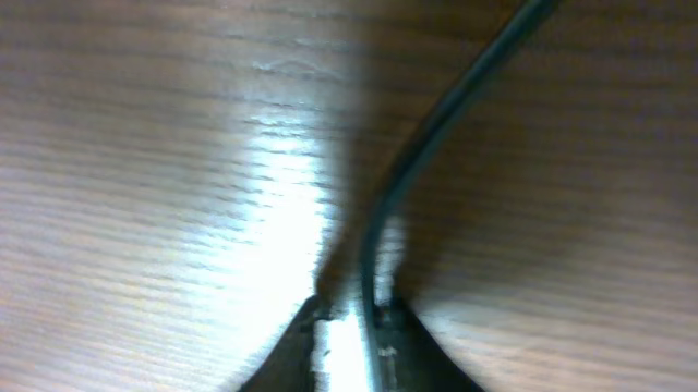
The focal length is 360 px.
Question: the move, not forward, that aims the claw at the charger @ column 438, row 129, in centimeters? Return JSON. Positive means right and down.
Answer: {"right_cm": 1.9, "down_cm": -5.3}

